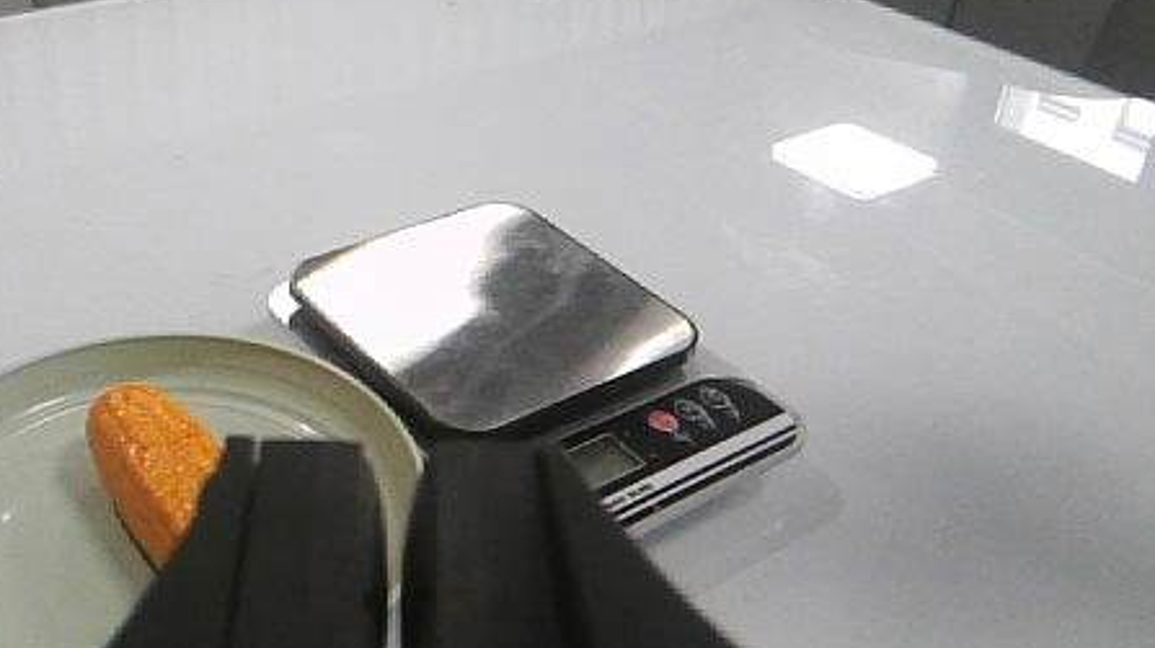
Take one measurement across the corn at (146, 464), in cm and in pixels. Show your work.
True span ~ 4.0 cm
Edge pixels: (112, 499), (195, 417)
Span in the image = sqrt((195 - 112)**2 + (499 - 417)**2) = 117 px
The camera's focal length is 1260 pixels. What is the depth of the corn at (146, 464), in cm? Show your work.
Depth = focal length * true span / span in the image = 1260 * 4.0 / 117 = 43.1 cm
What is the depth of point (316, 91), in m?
0.824
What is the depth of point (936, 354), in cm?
59.7
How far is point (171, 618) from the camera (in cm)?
8.5
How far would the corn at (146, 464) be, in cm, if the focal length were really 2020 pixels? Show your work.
Depth = focal length * true span / span in the image = 2020 * 4.0 / 117 = 69.1 cm
